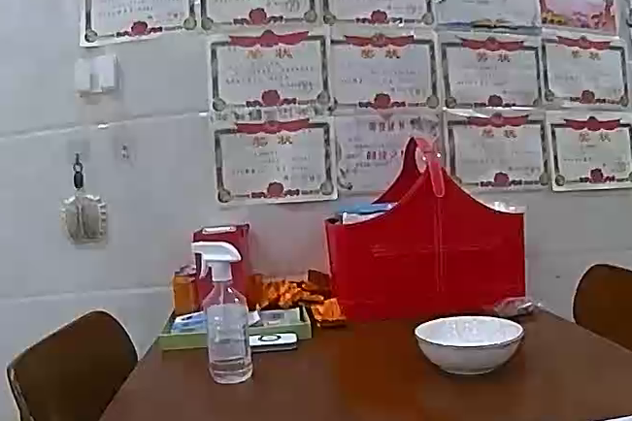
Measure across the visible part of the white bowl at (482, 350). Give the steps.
True span ≈ 14.9 cm
Opposite edges: (418, 344), (518, 344)
Span in pixels = 518 - 418 = 100 px
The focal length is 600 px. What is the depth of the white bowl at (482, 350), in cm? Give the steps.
Depth = focal length × true span / span in pixels = 600 × 14.9 / 100 = 89.4 cm
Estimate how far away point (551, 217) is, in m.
1.457
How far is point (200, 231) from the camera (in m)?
1.331
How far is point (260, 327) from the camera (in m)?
1.130
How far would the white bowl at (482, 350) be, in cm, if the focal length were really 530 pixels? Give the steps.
Depth = focal length × true span / span in pixels = 530 × 14.9 / 100 = 79.0 cm
